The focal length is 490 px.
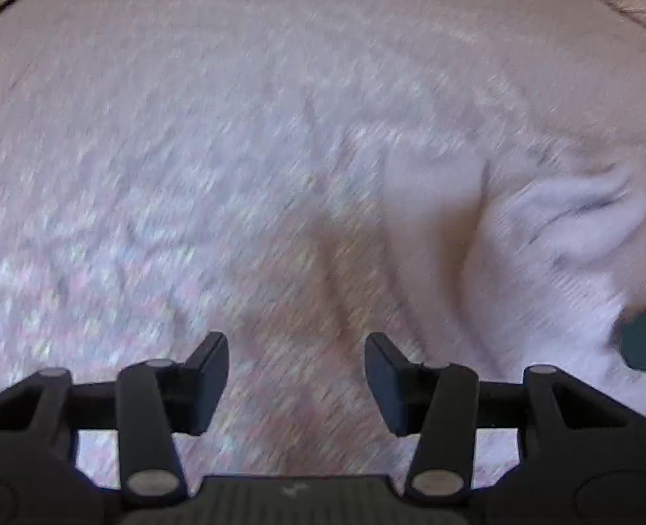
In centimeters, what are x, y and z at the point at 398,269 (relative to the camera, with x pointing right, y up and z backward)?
(4.5, -0.4, -28.8)

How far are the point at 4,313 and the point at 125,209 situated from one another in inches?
4.13

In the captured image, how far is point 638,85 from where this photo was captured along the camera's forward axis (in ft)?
1.956

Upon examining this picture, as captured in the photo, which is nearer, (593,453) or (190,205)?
(593,453)

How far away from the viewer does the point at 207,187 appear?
32.1 cm

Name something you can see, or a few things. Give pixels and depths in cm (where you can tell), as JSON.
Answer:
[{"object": "small pale pink garment", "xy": [569, 266]}, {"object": "pink bedspread", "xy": [158, 115], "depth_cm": 37.4}]

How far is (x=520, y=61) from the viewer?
55.3 centimetres

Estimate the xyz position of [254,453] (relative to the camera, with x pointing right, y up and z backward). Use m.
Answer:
(-0.030, -0.086, -0.208)

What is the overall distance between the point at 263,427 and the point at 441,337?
106mm

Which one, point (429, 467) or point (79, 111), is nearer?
point (429, 467)

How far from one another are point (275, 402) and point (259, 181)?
0.162 meters

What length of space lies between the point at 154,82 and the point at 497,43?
0.449 metres

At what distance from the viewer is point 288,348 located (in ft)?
0.811

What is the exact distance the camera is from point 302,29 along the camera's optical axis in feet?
1.713

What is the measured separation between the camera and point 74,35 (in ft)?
1.531

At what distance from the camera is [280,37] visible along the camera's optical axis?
0.501 metres

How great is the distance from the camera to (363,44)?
0.511 meters

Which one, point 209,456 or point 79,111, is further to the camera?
point 79,111
